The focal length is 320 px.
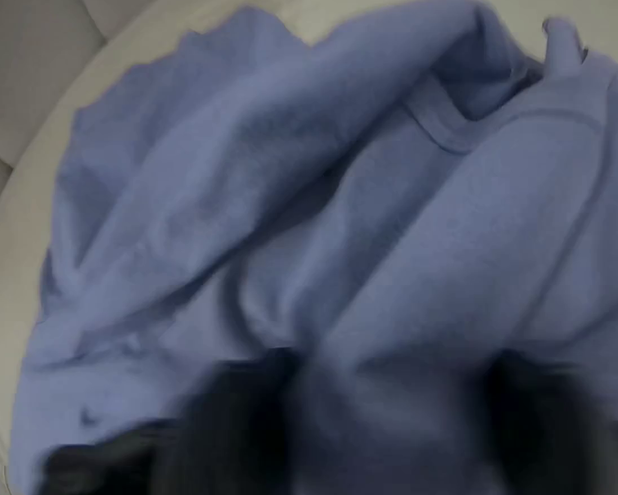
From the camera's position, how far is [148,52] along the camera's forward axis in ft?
0.697

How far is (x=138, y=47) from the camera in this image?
221mm

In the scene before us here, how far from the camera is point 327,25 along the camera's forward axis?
0.545 ft

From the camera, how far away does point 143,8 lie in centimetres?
26.3

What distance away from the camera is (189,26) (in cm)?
21.0
